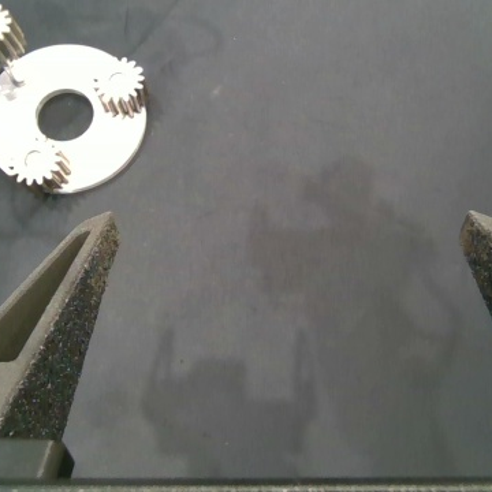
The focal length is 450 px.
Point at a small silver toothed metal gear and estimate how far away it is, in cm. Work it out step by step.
Position in the image: (40, 170)
Edge pixels: (26, 185), (59, 152)
Apparent size = √((59 − 26)² + (185 − 152)²) = 47 px
Real size ≈ 3.8 cm
Depth = focal length × real size / apparent size = 450 × 3.8 / 47 = 36.4 cm
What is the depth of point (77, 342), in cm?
9.7
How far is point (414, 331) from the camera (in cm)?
36.3
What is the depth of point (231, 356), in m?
0.35
